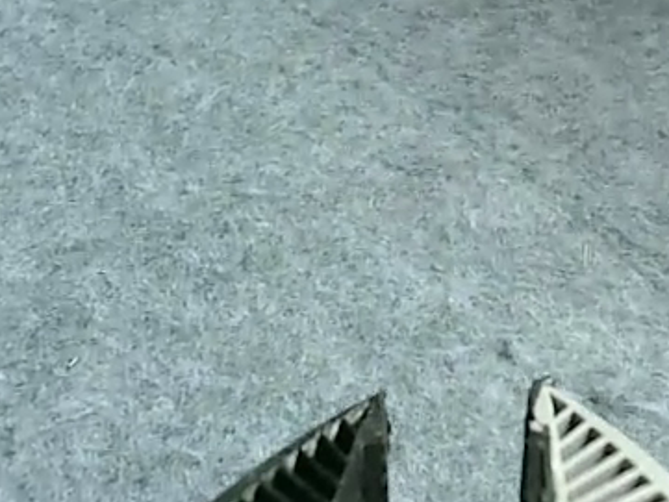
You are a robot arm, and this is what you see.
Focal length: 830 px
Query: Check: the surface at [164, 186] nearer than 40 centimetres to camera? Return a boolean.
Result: True
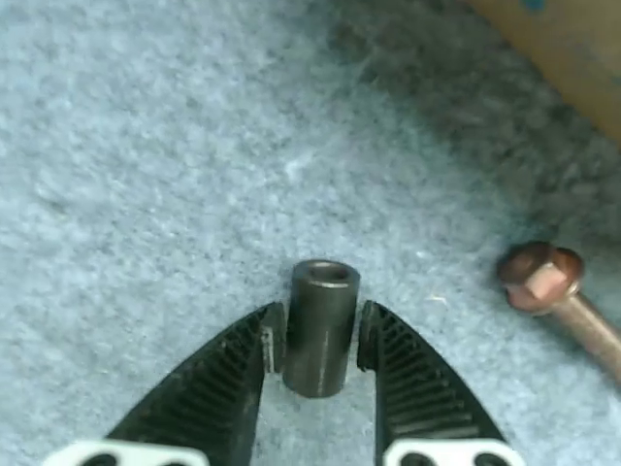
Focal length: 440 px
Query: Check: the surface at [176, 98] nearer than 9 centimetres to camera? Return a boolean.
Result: False
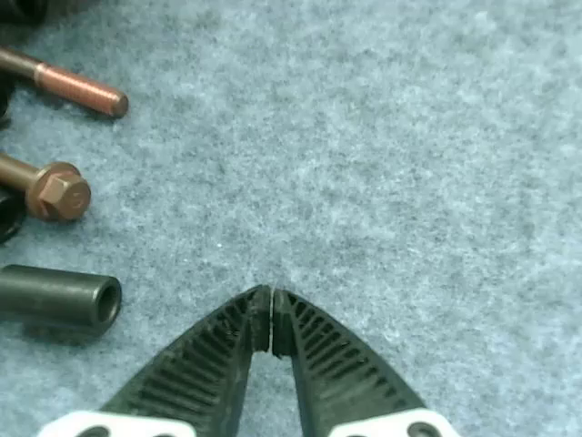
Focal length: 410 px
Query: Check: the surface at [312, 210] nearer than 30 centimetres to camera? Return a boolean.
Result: True
